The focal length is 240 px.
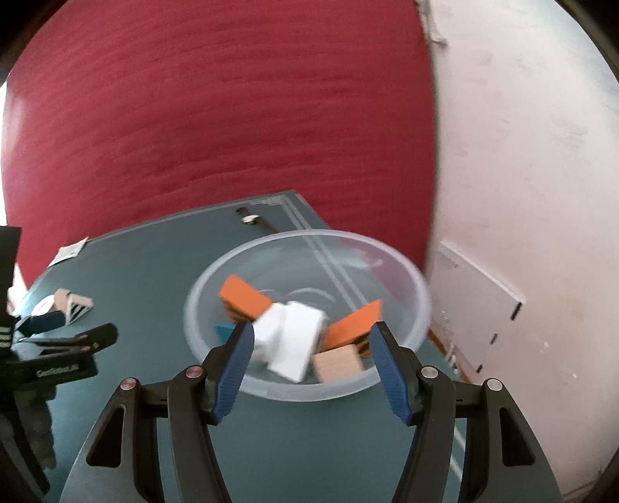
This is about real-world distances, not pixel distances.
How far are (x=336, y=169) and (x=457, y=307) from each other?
24.84 inches

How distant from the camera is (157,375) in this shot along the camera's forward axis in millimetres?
167

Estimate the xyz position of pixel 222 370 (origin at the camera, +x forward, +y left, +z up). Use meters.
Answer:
(0.076, 0.032, -0.038)

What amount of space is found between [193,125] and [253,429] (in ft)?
2.05

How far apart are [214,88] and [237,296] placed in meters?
0.55

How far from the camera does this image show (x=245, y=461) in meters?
0.11

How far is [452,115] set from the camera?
56.8 centimetres

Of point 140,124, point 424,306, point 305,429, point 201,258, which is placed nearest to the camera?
point 305,429

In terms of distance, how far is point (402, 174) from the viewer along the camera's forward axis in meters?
0.69

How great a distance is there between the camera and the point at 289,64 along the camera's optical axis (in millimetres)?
455

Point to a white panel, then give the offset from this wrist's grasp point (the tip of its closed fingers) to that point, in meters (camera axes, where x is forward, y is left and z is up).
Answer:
(480, 310), offset (0.501, -0.549, -0.116)

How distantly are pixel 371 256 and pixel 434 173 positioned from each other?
2.117 ft

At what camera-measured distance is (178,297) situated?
0.26 metres

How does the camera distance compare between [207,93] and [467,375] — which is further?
[467,375]

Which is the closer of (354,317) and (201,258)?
(354,317)

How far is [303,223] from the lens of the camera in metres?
0.43

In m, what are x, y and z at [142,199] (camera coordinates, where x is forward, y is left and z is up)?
(0.514, 0.456, 0.173)

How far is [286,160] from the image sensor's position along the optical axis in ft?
1.91
